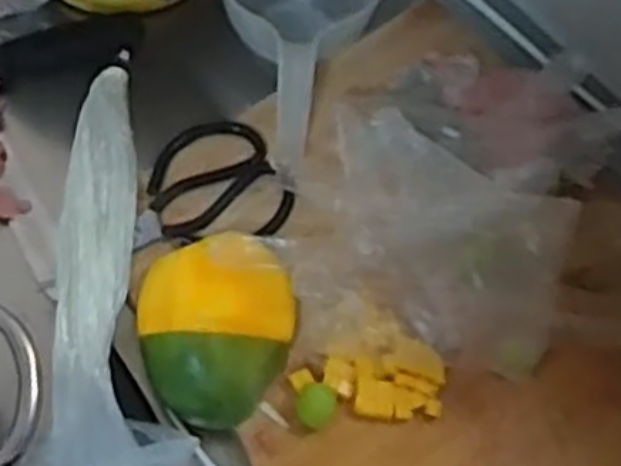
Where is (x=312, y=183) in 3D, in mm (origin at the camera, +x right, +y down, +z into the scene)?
(0, -36, 693)

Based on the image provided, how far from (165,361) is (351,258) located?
0.464ft

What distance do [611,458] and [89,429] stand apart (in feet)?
1.10

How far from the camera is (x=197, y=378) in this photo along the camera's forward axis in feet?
1.96

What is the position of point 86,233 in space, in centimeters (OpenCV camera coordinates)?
(-15.2, 0.0, 63.2)

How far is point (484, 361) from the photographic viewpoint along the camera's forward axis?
0.62m

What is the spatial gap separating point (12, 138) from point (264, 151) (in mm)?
198

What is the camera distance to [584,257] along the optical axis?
2.183 ft

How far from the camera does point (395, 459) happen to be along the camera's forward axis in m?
0.63

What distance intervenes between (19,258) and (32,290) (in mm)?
31

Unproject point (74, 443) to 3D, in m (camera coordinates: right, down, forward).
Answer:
(-0.140, 0.126, 0.551)

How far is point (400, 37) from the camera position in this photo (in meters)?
0.78

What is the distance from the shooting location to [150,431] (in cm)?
58.6

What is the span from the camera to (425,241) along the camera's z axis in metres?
0.62

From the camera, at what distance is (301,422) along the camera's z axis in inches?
24.70

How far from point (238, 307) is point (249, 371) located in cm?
4.6

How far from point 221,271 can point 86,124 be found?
0.515 feet

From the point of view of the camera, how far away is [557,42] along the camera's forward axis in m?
0.74
